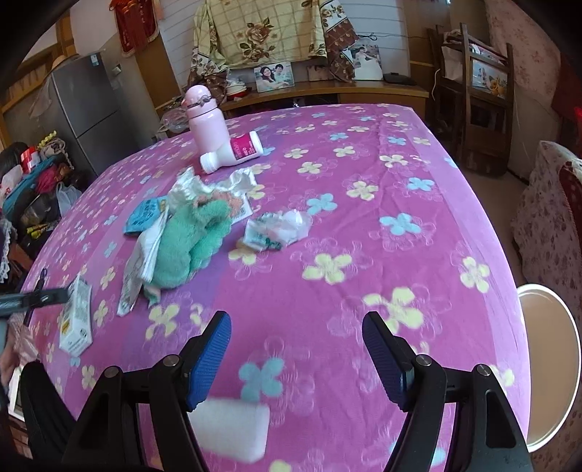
how far away is the bottle located at x=232, y=152 from the camera in this shot
Answer:
13.4 inches
Distance of the spot at pixel x=252, y=367 relative to the spot at pixel x=261, y=427?
Answer:
2.0 inches
Depth to the spot at pixel x=121, y=261, please.
Answer:
10.7 inches
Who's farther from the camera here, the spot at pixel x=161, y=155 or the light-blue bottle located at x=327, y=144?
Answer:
There isn't a light-blue bottle in this view.
